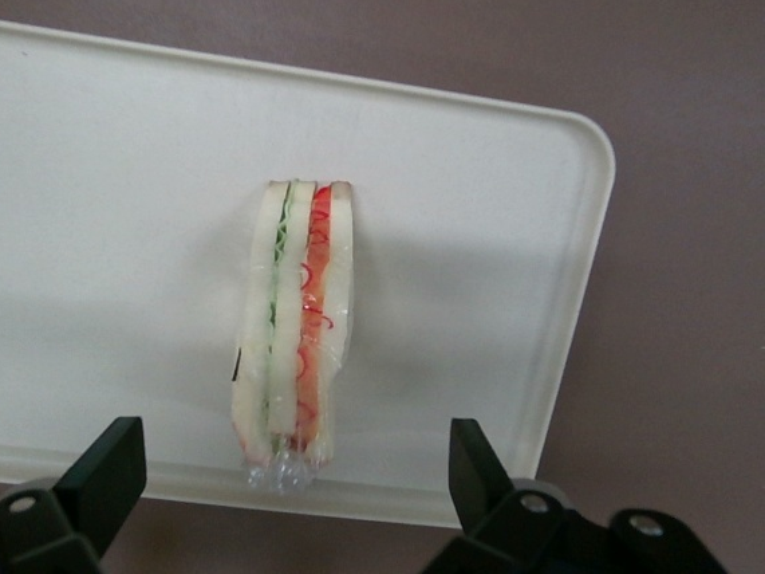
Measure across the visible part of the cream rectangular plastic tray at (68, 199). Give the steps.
Real size ≈ 26.9 cm
Edge pixels: (199, 501), (268, 64)
Apparent size = sqrt((268 - 199)^2 + (501 - 64)^2) = 442 px
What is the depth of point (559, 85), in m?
0.282
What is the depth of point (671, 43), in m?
0.279
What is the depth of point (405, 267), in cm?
30.2
